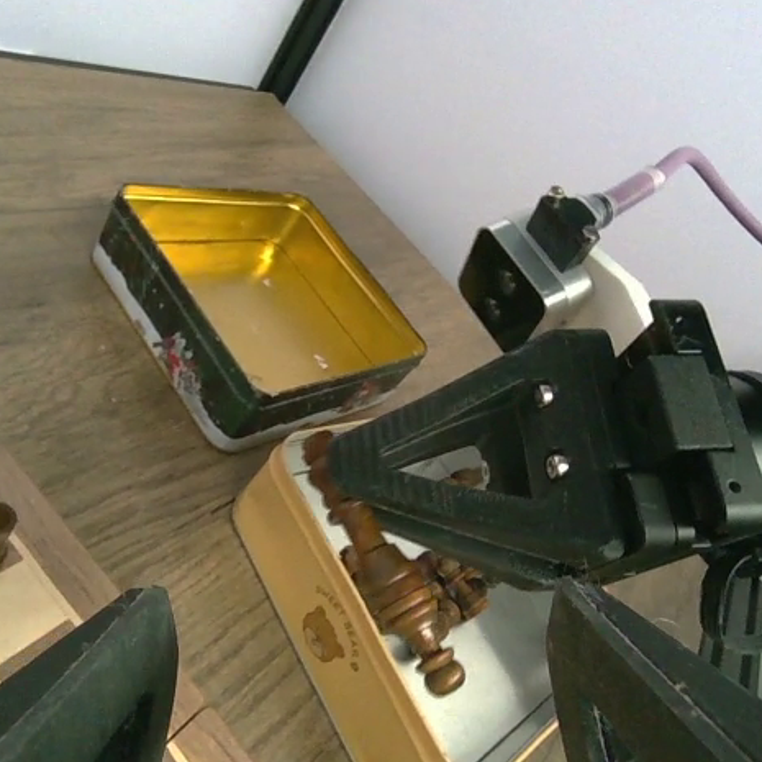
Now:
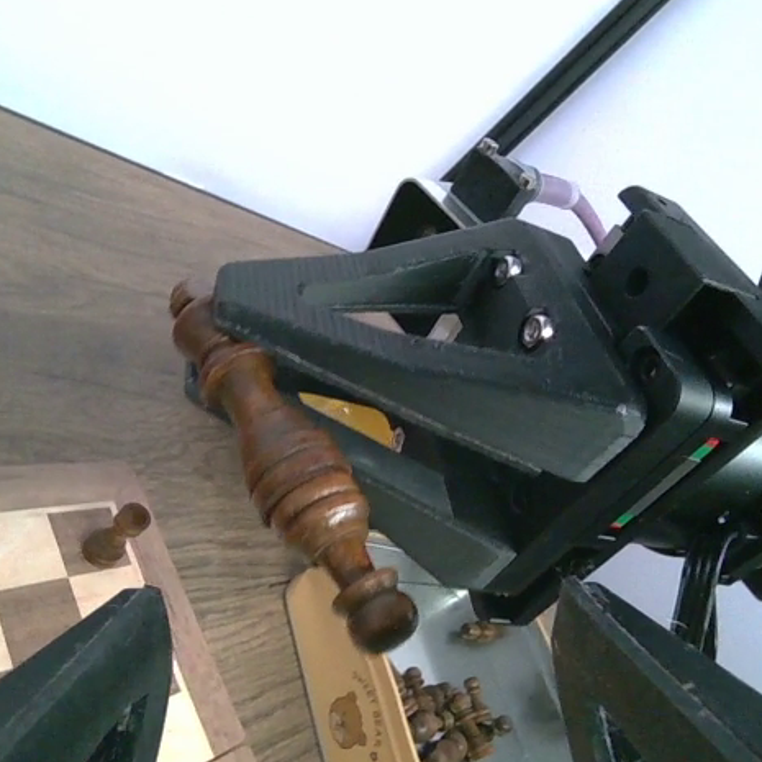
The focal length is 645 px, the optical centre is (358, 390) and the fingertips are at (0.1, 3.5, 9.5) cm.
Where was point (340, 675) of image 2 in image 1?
[303, 590]
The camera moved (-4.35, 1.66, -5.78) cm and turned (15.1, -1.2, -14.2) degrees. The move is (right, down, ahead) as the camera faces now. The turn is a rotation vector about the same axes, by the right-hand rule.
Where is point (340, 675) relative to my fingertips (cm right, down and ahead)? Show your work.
In image 1: (303, 590)
Lens distortion: small
Corrected for the turn = (303, 590) rotated by (-15.1, 1.2, 14.2) degrees = (235, 774)
Shift in x = 235 - 340 = -105 px
Pixels from centre = 235 - 358 = -123 px
Depth = (focal length × move right - pixels from centre × move ahead) / shift = (645 × (-4.35) - (-123) × (-5.78)) / (-105) = (-2805.75 - 710.94) / (-105) = -3516.69 / (-105) = 33.5 cm
Right of the camera = (x - centre x) × depth / focal length = (340 - 358) × 33.5 / 645 = -0.9 cm
Down from the camera = (y - centre y) × depth / focal length = (675 - 390) × 33.5 / 645 = 14.8 cm
Offset = (right, down, depth) - fingertips = (-0.9, 14.8, 33.5) - (0.1, 3.5, 9.5) = (-1.0, 11.3, 24.0) cm
Would the fingertips close on that exact spot? no
